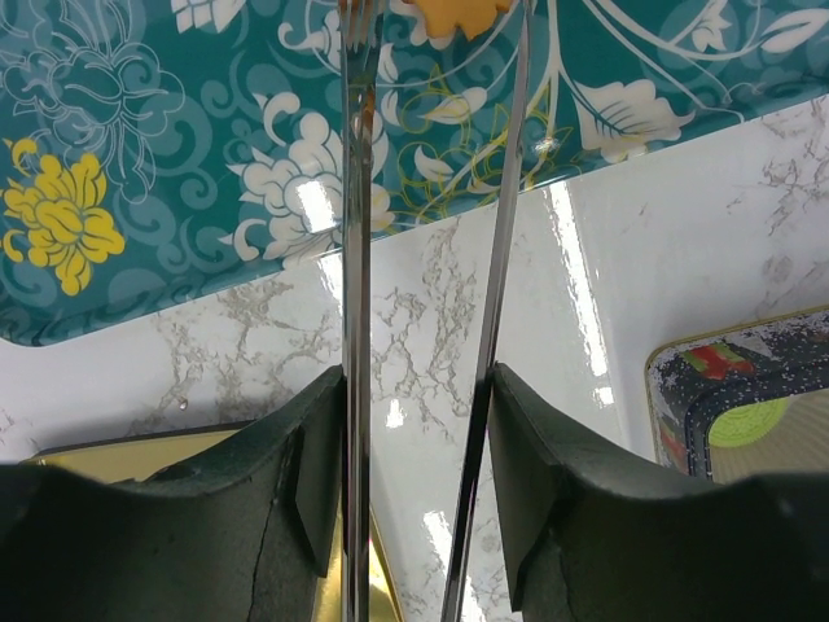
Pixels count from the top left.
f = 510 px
Find the left/right offset of the tray at pixel (171, 167) relative to the tips of the gripper. I need it in meters.
Answer: left 0.101
how much to nudge the hand left or right for the orange cookie
I need it in meters.
Answer: right 0.020
How far must the jaws travel forward to reach the level of the tray at pixel (171, 167)? I need it in meters.
Answer: 0.097
How much more must the gripper move forward for its fingers to be level with the orange cookie? I need it in meters.
Answer: 0.122
